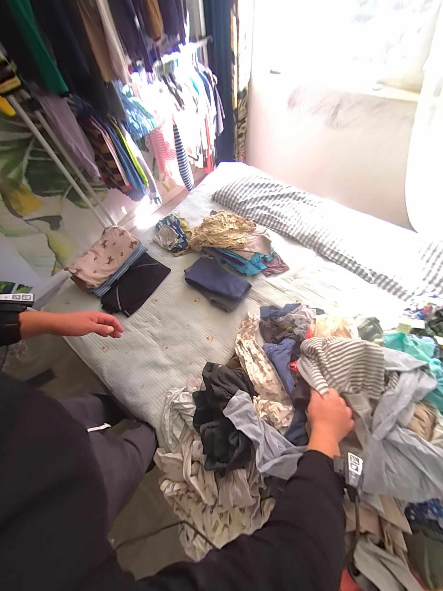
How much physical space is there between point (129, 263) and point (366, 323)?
1.295 metres

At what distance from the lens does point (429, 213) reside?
1200 millimetres

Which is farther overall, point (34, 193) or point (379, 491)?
point (34, 193)

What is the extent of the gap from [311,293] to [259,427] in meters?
0.734

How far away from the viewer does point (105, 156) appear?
4.416 ft

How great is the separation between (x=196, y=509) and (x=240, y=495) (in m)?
0.216

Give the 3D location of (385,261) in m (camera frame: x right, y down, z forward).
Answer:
(0.931, -0.191, 1.065)

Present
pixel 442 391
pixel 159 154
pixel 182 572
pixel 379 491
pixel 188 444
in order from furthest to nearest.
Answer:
pixel 159 154, pixel 188 444, pixel 442 391, pixel 379 491, pixel 182 572

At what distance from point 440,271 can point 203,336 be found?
1.279 m

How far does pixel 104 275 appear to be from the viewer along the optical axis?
1.081 m

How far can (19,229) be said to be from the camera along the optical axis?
1501 millimetres

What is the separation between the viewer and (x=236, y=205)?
4.724 ft

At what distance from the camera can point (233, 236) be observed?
1081 millimetres

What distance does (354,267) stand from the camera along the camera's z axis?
109.7cm

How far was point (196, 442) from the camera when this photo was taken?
0.711 m

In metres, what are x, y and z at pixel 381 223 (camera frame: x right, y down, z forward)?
(1.072, -0.481, 1.251)

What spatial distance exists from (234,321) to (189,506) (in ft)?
2.339

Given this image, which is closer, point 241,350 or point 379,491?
point 379,491

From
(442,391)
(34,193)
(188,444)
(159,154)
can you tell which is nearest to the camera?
(442,391)

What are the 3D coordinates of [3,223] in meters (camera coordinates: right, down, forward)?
(-1.625, -0.535, 1.397)

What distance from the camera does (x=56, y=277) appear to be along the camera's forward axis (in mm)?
1964

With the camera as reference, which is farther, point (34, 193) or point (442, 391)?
point (34, 193)

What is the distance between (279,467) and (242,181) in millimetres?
1649
